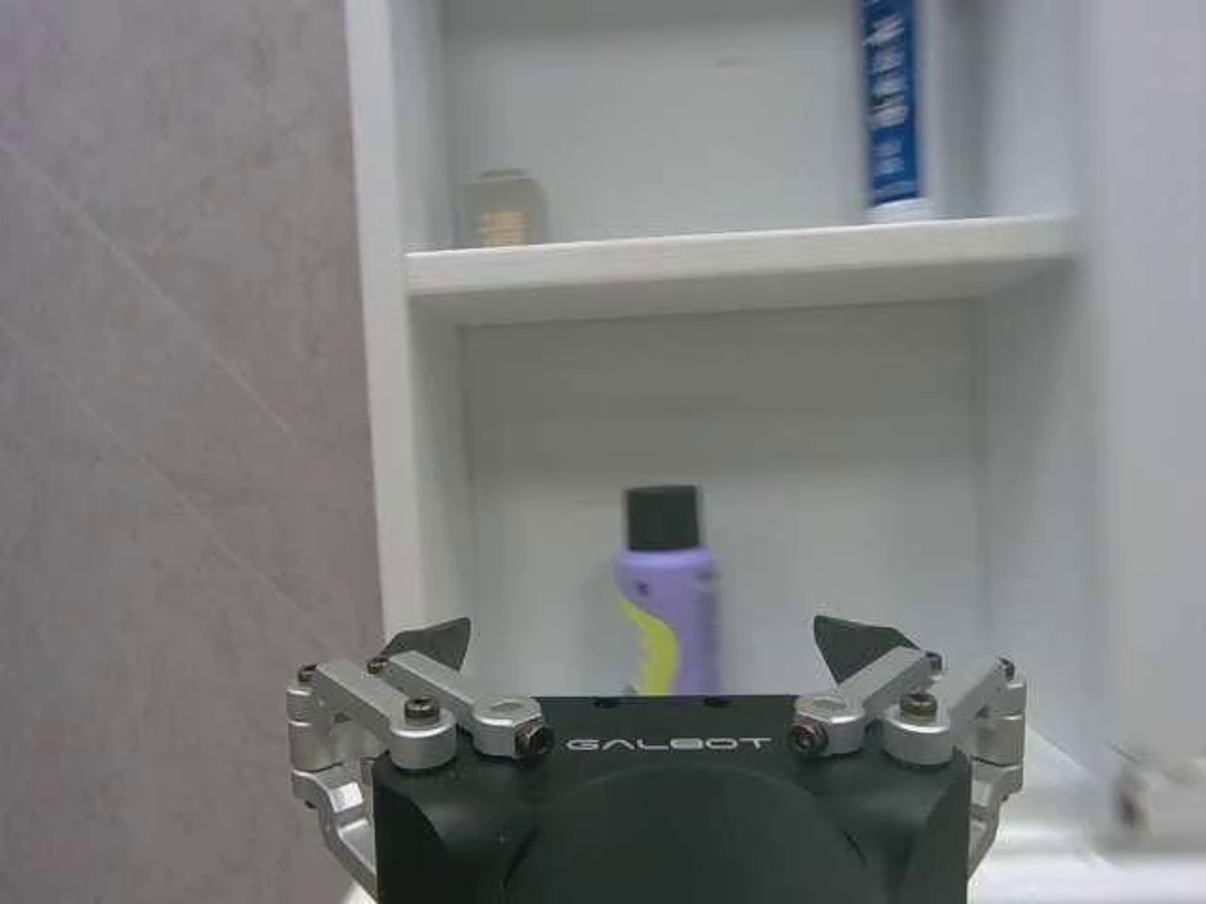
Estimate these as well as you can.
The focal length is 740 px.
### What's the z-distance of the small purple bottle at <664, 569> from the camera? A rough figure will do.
about 32 cm

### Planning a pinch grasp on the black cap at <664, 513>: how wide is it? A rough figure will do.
about 3 cm

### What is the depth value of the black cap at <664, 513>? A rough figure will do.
about 33 cm

